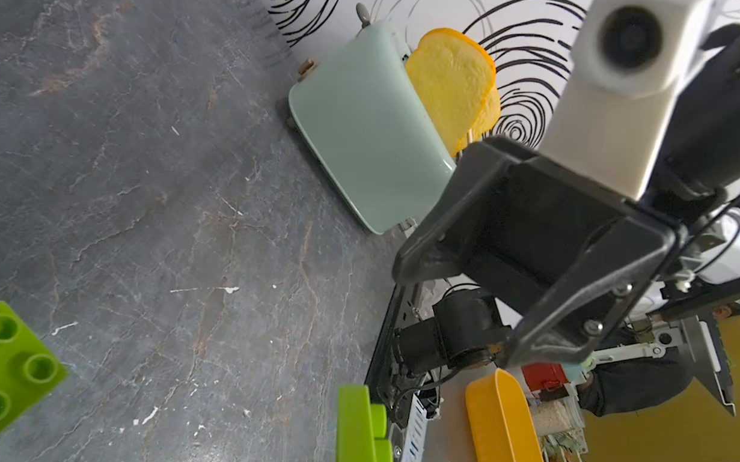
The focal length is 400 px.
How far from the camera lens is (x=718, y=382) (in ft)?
2.065

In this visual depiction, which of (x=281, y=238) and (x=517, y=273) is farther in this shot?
(x=281, y=238)

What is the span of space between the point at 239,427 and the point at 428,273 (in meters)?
0.220

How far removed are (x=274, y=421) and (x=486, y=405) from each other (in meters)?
0.419

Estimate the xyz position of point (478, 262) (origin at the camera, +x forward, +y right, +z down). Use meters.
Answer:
(0.224, 0.060, 0.018)

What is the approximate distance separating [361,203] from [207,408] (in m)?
0.353

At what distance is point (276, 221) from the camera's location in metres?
0.459

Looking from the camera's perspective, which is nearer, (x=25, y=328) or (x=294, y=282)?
(x=25, y=328)

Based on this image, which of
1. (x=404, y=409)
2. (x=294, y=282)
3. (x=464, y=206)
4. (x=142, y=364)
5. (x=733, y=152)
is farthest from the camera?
(x=404, y=409)

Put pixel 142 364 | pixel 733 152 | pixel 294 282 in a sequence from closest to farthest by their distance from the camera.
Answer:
pixel 733 152
pixel 142 364
pixel 294 282

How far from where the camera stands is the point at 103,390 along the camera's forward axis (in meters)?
0.244

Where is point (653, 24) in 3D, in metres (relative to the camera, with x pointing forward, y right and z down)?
(0.145, 0.096, -0.064)

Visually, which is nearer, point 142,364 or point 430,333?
point 142,364

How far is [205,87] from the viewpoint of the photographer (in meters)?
0.460

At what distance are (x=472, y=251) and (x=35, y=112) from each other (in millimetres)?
309

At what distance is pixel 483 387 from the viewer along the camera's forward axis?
25.61 inches

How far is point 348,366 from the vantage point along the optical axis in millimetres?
456

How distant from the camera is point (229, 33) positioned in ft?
1.793

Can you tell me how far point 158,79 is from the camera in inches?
15.93

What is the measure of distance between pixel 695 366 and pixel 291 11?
35.60 inches

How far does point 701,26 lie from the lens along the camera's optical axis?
0.141 metres

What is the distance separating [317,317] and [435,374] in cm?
26.4

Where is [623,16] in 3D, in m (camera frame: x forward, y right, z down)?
(0.150, 0.089, -0.069)
